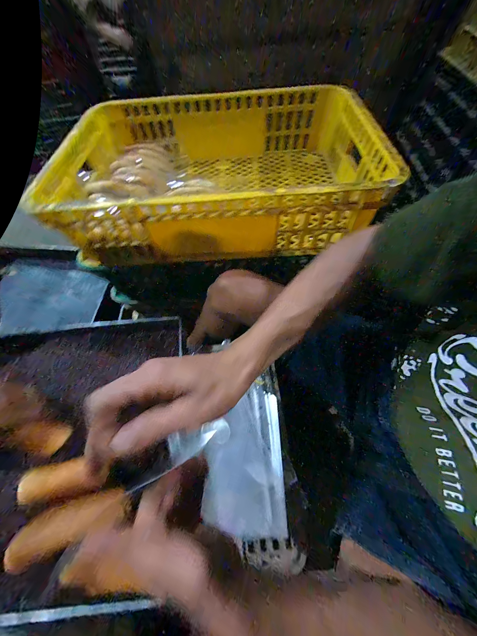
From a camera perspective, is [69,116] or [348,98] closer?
[348,98]

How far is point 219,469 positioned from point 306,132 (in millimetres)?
827

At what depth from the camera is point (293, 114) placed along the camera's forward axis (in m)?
0.553

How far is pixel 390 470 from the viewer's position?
30.7cm

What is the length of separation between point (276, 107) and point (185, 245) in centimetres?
44.1

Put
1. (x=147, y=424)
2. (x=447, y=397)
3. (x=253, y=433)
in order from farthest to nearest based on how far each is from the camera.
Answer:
(x=253, y=433) > (x=447, y=397) > (x=147, y=424)

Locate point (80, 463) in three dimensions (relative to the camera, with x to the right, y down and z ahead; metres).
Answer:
(-0.248, 0.228, 0.345)

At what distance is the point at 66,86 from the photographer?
69.0 centimetres

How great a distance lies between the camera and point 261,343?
21.6cm

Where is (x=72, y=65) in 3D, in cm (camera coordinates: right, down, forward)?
(-48.3, -73.4, 63.7)

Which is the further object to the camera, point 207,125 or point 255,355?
point 207,125

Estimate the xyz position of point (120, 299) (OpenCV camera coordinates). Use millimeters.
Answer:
(-313, -48, 583)

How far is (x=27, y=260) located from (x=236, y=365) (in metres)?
0.954

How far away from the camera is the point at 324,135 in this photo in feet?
1.999

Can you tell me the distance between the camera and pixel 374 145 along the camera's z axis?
403mm

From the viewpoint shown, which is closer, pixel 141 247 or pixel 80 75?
pixel 141 247

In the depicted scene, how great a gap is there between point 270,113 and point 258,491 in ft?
2.740

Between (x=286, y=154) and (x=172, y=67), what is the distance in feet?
1.318

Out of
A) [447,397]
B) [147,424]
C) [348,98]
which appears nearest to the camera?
[147,424]

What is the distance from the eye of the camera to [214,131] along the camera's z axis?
0.631 meters

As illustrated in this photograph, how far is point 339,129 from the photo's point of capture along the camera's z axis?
58.8 centimetres

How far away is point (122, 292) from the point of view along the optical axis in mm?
574

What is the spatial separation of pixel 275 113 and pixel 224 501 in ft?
2.808
